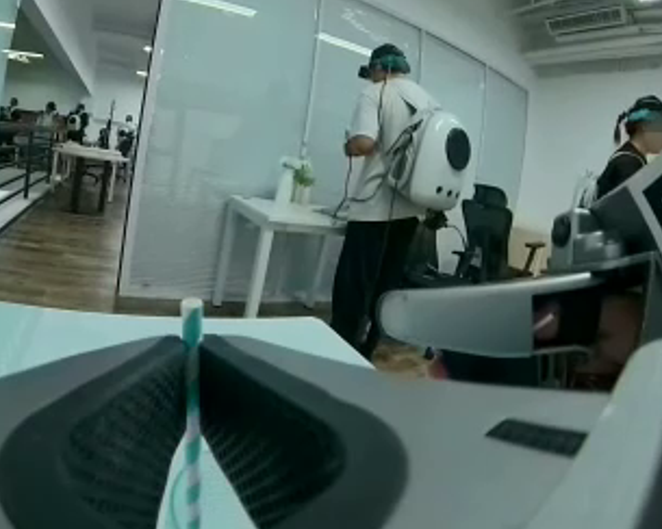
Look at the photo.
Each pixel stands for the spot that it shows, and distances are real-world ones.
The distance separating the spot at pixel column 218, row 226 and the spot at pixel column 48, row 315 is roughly 1.695 meters.
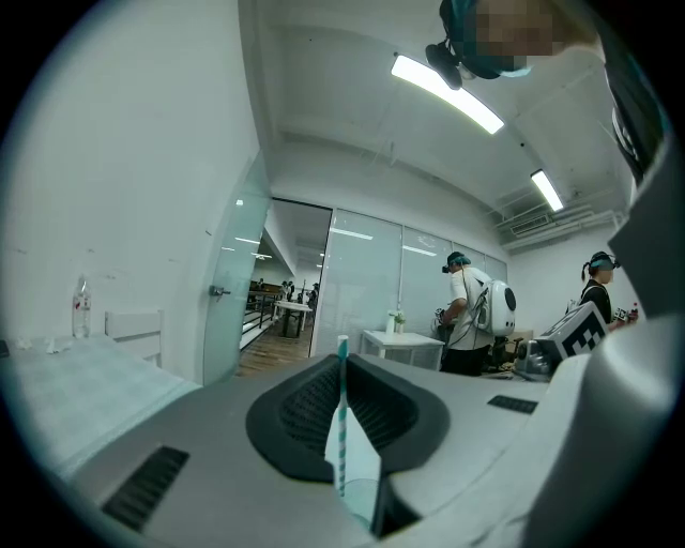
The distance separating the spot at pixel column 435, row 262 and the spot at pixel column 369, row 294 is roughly 1.253 meters.
